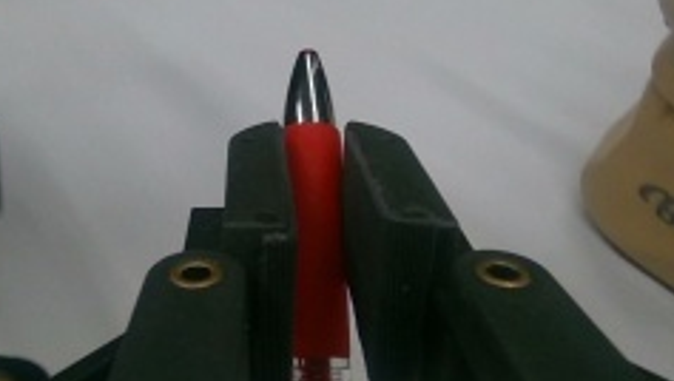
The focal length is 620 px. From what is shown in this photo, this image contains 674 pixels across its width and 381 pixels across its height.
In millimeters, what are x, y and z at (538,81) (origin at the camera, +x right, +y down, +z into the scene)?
(86, -48, 278)

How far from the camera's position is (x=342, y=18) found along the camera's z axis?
0.314 meters

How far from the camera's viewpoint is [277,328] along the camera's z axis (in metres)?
0.067

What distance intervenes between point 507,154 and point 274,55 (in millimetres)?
117

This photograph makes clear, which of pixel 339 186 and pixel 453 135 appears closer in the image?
pixel 339 186

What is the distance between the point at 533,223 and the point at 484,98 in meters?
0.068

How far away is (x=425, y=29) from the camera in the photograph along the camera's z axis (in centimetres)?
30.6

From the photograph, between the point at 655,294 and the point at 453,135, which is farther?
the point at 453,135

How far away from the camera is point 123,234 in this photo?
21.8 cm

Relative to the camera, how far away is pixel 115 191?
9.11 inches

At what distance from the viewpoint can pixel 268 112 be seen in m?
0.265

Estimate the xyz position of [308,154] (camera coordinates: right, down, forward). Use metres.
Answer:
(-0.004, -0.005, 0.093)

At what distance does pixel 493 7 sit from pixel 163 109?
174 millimetres

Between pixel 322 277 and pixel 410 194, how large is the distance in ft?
0.065

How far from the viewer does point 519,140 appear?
253mm

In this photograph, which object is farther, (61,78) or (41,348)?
(61,78)

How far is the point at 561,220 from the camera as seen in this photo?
22.6 cm
